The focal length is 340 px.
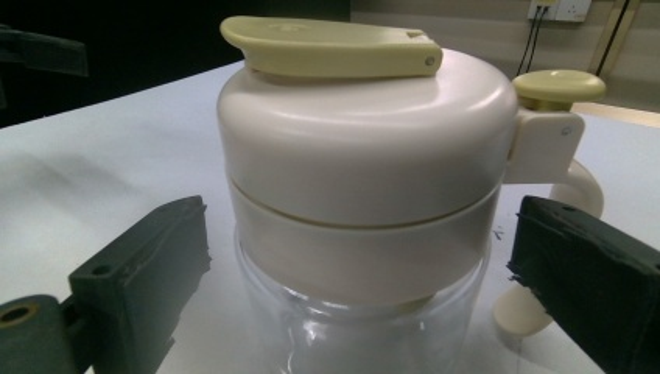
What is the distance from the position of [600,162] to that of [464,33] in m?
1.192

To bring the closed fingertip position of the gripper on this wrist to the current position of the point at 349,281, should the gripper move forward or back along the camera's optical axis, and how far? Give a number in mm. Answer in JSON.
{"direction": "back", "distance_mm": 34}

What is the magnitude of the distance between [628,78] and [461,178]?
57.65 inches

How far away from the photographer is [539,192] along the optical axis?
23.0 cm

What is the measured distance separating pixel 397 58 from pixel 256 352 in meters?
0.133

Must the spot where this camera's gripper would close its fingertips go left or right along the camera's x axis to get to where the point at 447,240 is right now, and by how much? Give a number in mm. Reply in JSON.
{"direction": "right", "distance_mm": 18}

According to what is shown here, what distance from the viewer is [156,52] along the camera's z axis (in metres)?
0.841

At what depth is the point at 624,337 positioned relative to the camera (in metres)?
0.065

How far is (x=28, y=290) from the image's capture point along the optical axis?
181mm

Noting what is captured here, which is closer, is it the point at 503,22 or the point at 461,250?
the point at 461,250

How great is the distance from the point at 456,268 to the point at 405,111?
0.139 ft

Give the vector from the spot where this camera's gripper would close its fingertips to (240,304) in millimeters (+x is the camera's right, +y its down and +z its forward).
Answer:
(-53, 52, 56)

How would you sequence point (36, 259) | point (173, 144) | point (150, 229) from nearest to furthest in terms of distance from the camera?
point (150, 229), point (36, 259), point (173, 144)

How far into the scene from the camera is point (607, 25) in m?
1.081

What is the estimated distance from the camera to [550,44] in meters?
1.171

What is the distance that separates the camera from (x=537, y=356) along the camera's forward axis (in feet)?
0.459

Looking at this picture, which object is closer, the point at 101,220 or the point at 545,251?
the point at 545,251

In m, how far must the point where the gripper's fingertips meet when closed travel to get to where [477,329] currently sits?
0.090

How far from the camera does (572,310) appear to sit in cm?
7.6

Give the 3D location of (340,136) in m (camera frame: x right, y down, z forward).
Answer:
(0.002, -0.009, 0.064)

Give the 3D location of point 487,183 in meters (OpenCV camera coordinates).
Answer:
(0.036, -0.001, 0.076)

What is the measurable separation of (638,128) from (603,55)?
3.644 feet

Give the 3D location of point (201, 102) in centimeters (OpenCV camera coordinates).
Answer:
(-15.5, -10.2, 40.9)

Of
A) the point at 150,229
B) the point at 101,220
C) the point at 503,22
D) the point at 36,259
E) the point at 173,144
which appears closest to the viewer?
the point at 150,229

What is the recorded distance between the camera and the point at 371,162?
0.064 m

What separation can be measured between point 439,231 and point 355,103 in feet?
0.108

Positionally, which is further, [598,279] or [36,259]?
[36,259]
